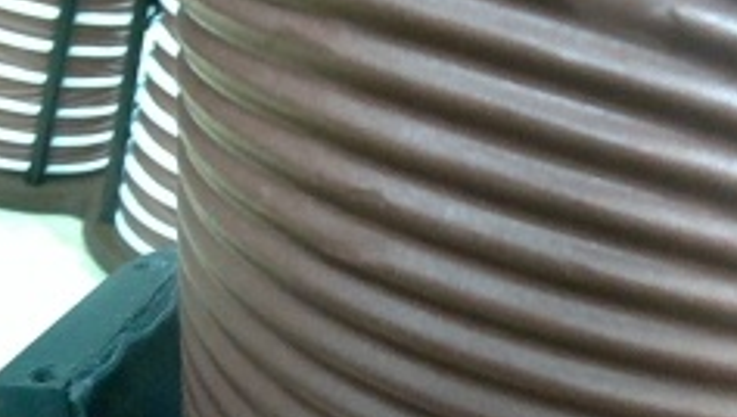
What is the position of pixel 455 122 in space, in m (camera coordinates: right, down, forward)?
(0.006, -0.006, 0.044)

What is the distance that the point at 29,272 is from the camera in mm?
272

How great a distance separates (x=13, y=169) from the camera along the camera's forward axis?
305mm

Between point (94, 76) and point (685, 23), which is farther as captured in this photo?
point (94, 76)

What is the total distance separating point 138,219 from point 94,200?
4.0cm

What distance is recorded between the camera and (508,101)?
43mm

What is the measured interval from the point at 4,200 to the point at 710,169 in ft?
1.027

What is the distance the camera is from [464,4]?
0.043m

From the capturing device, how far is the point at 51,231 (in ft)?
0.983

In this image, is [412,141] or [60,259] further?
[60,259]

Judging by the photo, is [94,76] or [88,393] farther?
[94,76]

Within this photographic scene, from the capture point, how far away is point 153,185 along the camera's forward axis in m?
0.274

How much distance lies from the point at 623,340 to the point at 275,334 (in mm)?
26

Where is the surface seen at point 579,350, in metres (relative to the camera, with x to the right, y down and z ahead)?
(0.015, 0.010, 0.045)

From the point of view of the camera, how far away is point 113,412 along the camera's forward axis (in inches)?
2.70

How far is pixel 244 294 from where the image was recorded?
0.055m

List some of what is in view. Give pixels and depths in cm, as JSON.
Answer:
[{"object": "cup", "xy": [527, 253], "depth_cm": 4.5}]

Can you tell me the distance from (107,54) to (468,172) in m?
0.284
